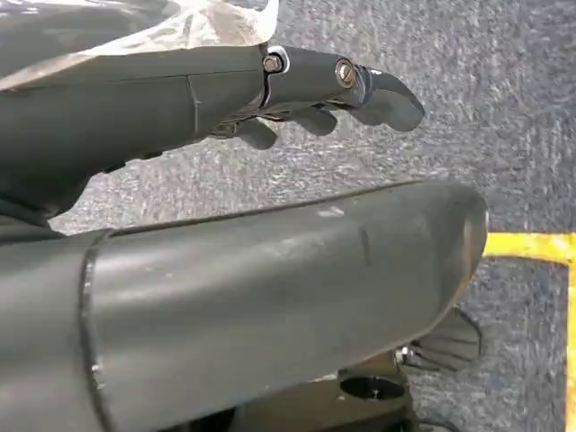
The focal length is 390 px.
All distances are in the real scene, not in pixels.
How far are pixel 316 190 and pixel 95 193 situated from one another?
700 mm

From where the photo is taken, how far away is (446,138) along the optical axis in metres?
0.616

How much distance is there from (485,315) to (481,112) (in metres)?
0.315

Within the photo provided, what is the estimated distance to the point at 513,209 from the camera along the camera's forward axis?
548mm

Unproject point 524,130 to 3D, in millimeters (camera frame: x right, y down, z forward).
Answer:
(356, -130, 555)

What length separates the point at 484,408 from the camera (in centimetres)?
53.5

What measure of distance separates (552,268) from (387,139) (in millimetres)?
328

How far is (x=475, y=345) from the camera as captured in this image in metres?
0.547

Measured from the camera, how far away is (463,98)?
610 millimetres

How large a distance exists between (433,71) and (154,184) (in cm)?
69.4

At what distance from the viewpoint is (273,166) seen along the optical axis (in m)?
0.798

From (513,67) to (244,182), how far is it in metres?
0.537

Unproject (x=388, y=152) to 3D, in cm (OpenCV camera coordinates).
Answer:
(17.7, -11.1, 66.8)

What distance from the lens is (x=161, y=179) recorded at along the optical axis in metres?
0.973

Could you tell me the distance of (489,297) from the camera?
0.549 m

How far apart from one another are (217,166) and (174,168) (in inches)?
5.46

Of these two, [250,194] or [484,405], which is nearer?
[484,405]

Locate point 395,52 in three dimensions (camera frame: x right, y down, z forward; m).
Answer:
(0.195, -0.296, 0.685)

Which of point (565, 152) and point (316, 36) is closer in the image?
point (565, 152)

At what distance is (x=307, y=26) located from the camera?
31.33 inches
